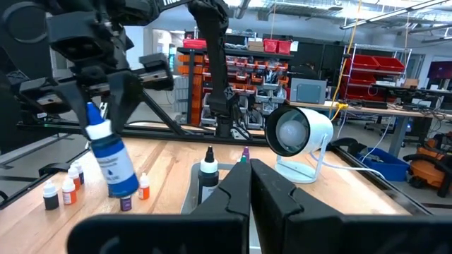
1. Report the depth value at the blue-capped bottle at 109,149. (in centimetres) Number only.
26.9
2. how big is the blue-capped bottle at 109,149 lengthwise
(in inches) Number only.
4.9
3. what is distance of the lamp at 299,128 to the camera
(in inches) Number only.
19.7
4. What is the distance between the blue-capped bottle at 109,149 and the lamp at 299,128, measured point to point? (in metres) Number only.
0.377
